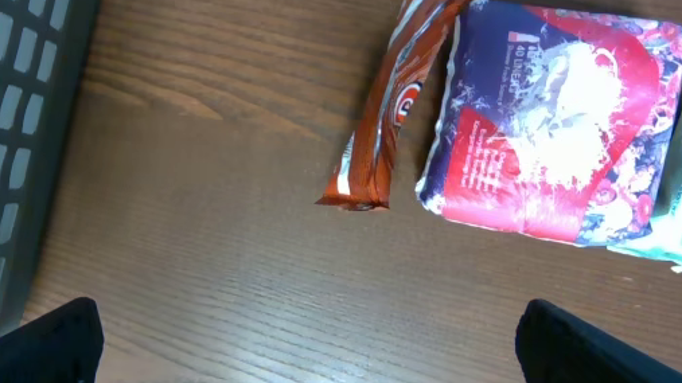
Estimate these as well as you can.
[request] width of the red-blue-white foil pack near 544,169, in metres? Reply in plain English.
[reply] Roughly 0.120 meters.
[request] What's the spatial distance between the packet near 359,187 and the red-blue-white foil pack near 544,169, in metres? Reply in plain English.
[reply] Somewhere around 0.103 meters.
[request] What's the distance from my viewpoint to the red-blue-white foil pack near 544,169, in metres? Reply in plain English.
[reply] Around 0.239 meters.
